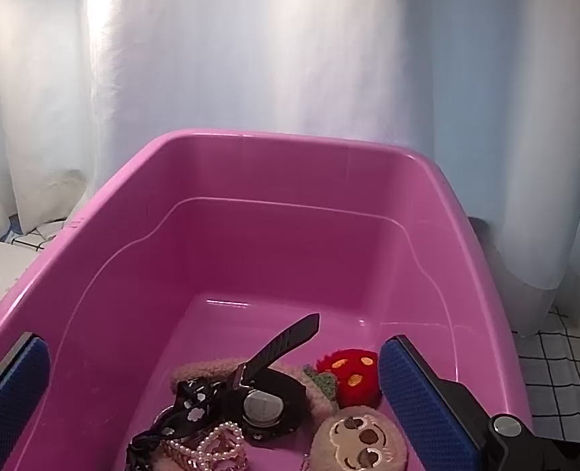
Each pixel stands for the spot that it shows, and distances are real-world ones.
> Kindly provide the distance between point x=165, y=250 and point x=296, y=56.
21.7 centimetres.
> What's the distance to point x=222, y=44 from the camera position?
39.3 centimetres.
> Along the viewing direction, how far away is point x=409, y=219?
35.7 centimetres.
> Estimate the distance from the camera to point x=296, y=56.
36.3 centimetres.
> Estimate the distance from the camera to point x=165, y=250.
36.1 centimetres.
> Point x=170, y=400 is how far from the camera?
33.6 centimetres.
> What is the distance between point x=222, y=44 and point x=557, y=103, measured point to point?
33.7 centimetres.
